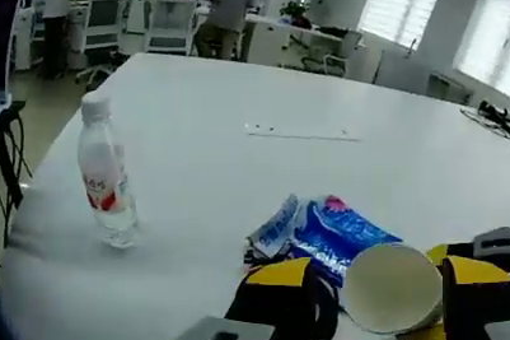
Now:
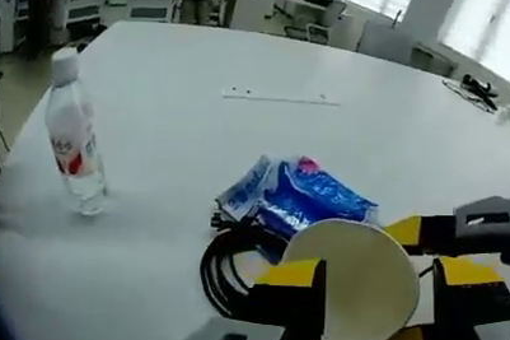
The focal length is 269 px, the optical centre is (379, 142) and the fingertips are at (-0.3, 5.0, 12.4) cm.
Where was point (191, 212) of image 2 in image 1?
[219, 247]
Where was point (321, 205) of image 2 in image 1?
[349, 242]
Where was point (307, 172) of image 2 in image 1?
[334, 210]
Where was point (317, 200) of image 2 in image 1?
[345, 237]
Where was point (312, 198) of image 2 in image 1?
[340, 235]
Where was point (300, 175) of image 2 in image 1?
[328, 212]
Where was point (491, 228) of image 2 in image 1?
[499, 250]
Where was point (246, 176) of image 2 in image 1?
[276, 215]
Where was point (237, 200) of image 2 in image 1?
[267, 238]
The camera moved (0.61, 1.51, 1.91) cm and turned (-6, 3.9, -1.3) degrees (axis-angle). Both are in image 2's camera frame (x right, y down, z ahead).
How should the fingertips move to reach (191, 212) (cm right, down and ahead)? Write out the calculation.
Match in image 1: (219, 247)
Lens distortion: too large to triangulate
Depth by eye ≈ 24.9 cm
Right of the camera ≈ -21.8 cm
Down from the camera ≈ 8.0 cm
Offset = (right, down, depth) − fingertips = (-21.8, 8.0, 24.9) − (-0.3, 5.0, 12.4) = (-21.5, 3.0, 12.5) cm
Is that point where the fingertips would close? no
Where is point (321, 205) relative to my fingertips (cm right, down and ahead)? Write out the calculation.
Match in image 1: (349, 242)
Lens distortion: small
Without the rotation = (349, 242) rotated by (6, -3.9, 1.3) degrees = (330, 211)
Disparity in x = 330 − 321 = 9 px, too small to triangulate
Depth by eye ≈ 31.4 cm
Right of the camera ≈ -7.0 cm
Down from the camera ≈ 7.6 cm
Offset = (right, down, depth) − fingertips = (-7.0, 7.6, 31.4) − (-0.3, 5.0, 12.4) = (-6.7, 2.6, 19.0) cm
Is that point where the fingertips would close? no
